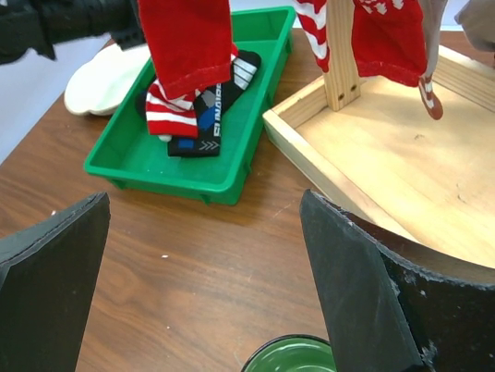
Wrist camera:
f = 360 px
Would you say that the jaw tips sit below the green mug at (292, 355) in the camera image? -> no
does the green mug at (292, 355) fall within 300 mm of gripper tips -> yes
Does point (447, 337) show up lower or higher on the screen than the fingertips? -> lower
